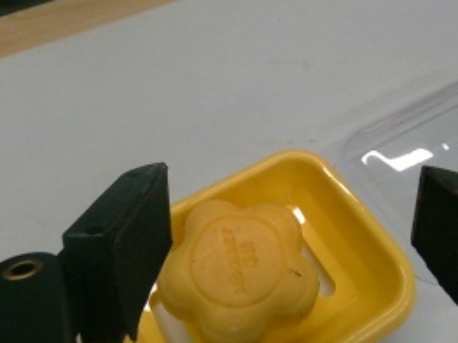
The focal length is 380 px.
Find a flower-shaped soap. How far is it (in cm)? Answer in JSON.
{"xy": [238, 284], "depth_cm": 14.3}
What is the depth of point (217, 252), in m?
0.150
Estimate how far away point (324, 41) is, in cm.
29.0
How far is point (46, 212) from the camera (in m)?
0.212
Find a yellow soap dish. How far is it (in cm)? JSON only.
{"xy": [362, 308], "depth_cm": 16.6}
